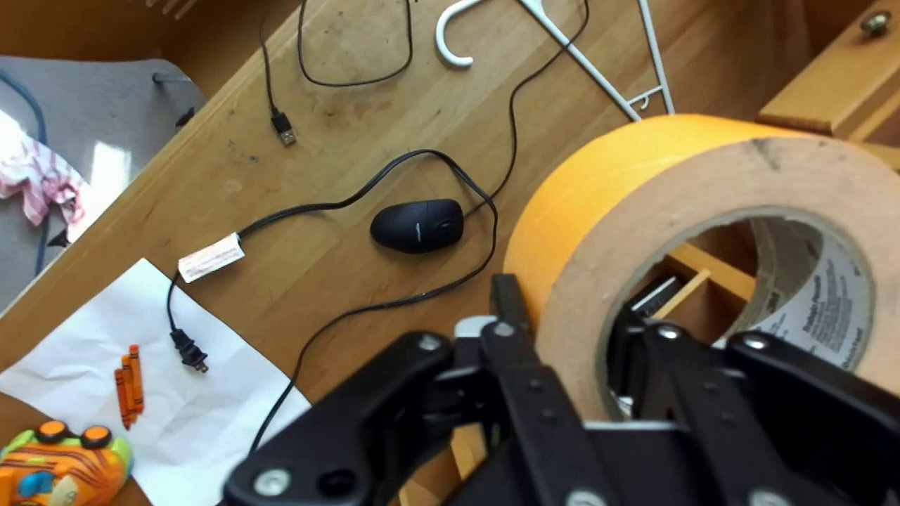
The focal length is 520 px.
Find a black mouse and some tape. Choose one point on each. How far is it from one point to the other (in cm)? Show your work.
Black mouse: at (417, 227), depth ≈ 57.6 cm
Tape: at (683, 174), depth ≈ 12.4 cm
Offset across the image ≈ 9.6 cm
Depth offset = 57.6 - 12.4 = 45.2 cm
Distance = sqrt(offset across the image^2 + depth offset^2) = sqrt(9.6^2 + 45.2^2) = 46.2 cm
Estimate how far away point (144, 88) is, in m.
1.15
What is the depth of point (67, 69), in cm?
110.0
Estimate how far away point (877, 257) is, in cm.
13.5
